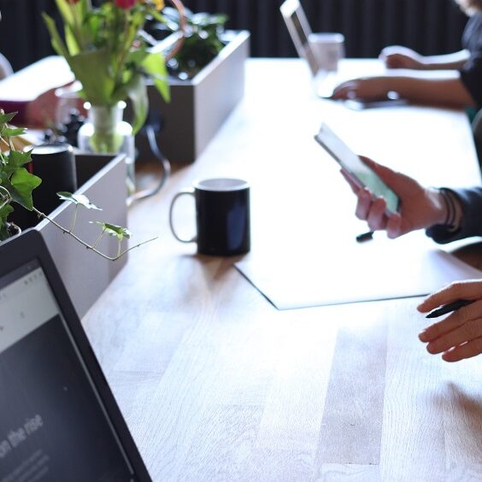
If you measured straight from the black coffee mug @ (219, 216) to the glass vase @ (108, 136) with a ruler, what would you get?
32 cm
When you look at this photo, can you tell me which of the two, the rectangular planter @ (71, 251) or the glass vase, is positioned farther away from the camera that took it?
The glass vase
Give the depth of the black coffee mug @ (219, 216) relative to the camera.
189 cm
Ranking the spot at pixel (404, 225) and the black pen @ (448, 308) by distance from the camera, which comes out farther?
The spot at pixel (404, 225)
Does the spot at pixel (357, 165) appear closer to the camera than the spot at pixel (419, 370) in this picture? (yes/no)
No
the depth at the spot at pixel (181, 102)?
240 cm
